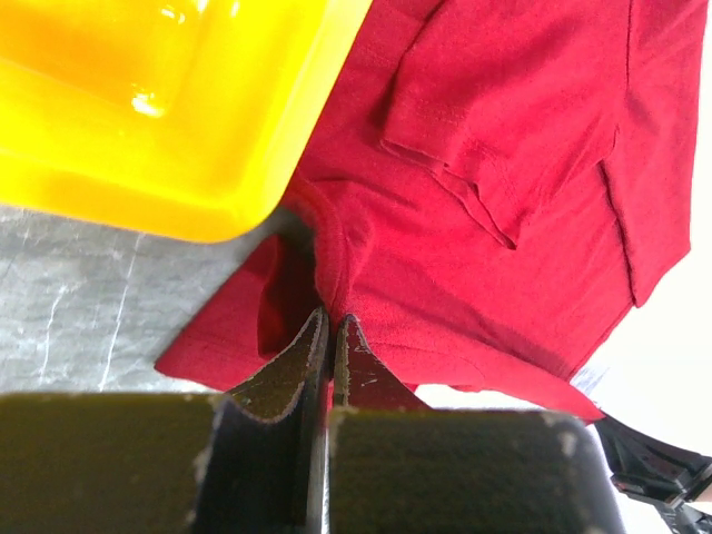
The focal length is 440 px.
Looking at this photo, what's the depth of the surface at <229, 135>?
11.6 centimetres
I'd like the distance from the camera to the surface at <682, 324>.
72.3 centimetres
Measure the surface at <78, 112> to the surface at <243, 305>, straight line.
10.5 centimetres
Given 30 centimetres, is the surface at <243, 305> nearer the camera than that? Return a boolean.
true
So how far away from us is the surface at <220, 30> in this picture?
13.1 centimetres
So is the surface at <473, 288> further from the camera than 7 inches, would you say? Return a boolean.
true
